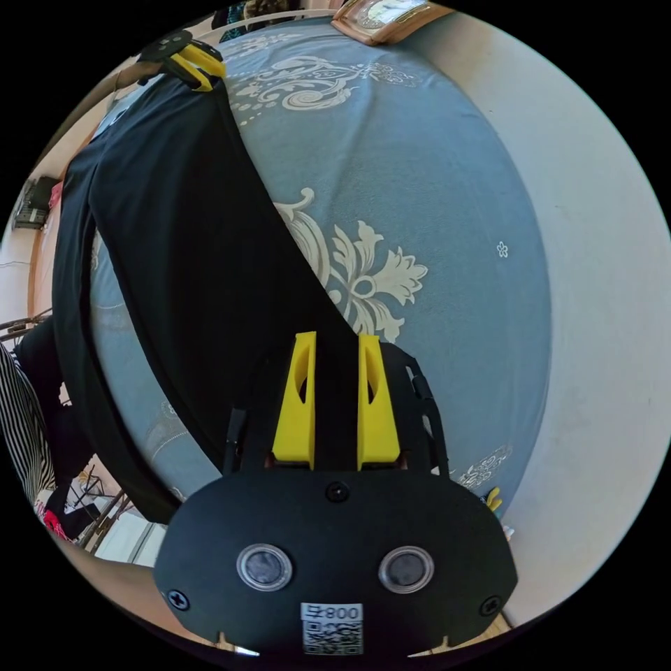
> Is it the point at [460, 423] or the point at [175, 363] that's farther from the camera?
the point at [460, 423]
> Checking: how far is the point at [175, 376] from my camera right now?
17.4 cm
> From the point at [460, 423], how far is the point at [175, 363]?
34.9 cm
> What distance is there between the point at [421, 226] and the point at [194, 475]?
42.4 cm
> From the camera, how far is the point at [194, 475]?
19.8 cm
> Tell me: the point at [453, 467] or the point at [421, 226], which is nearer the camera?
the point at [421, 226]
